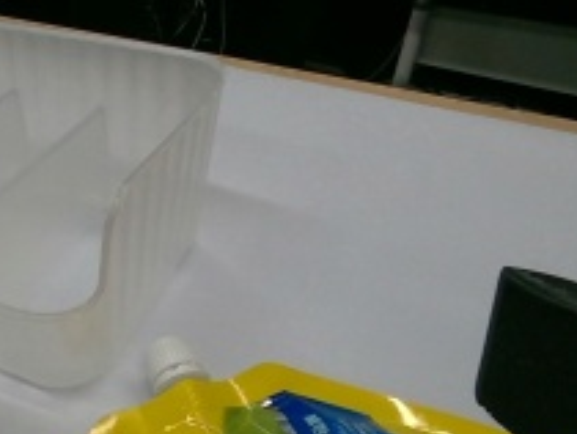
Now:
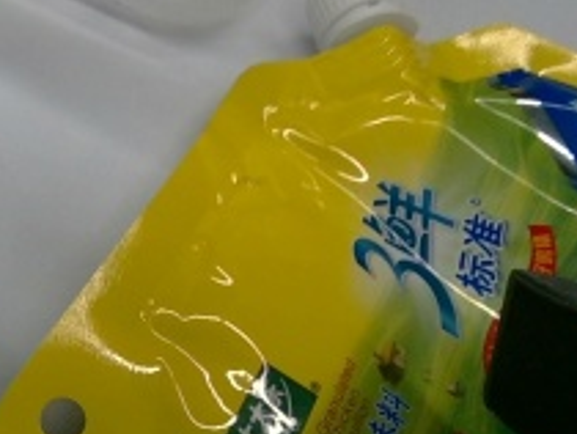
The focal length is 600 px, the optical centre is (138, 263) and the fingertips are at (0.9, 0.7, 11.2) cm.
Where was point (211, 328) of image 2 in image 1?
out of view
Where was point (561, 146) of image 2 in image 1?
out of view
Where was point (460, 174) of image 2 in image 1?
out of view
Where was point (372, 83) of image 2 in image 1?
[178, 420]
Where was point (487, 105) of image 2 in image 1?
[256, 424]
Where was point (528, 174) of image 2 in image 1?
out of view
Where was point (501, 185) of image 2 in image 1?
out of view
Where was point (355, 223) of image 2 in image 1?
out of view
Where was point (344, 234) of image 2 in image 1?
out of view
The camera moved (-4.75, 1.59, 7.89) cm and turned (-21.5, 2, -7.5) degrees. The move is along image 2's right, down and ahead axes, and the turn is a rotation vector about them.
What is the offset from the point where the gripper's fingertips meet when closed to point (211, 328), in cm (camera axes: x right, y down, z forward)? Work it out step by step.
Match in image 1: out of view, so can't triangulate
Estimated depth: about 10.6 cm
Right of the camera = (x - centre x) * depth / focal length = (211 - 138) * 10.6 / 600 = 1.3 cm
Down from the camera = (y - centre y) * depth / focal length = (328 - 263) * 10.6 / 600 = 1.1 cm
Offset = (right, down, depth) - fingertips = (1.3, 1.1, 10.6) - (0.9, 0.7, 11.2) = (0.4, 0.4, -0.6) cm
Would the fingertips close on that exact spot? yes
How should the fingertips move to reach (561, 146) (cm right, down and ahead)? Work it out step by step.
Match in image 1: out of view, so can't triangulate
Estimated depth: about 12.3 cm
Right of the camera = (x - centre x) * depth / focal length = (561 - 138) * 12.3 / 600 = 8.7 cm
Down from the camera = (y - centre y) * depth / focal length = (146 - 263) * 12.3 / 600 = -2.4 cm
Offset = (right, down, depth) - fingertips = (8.7, -2.4, 12.3) - (0.9, 0.7, 11.2) = (7.8, -3.1, 1.1) cm
Would the fingertips close on that exact spot? no
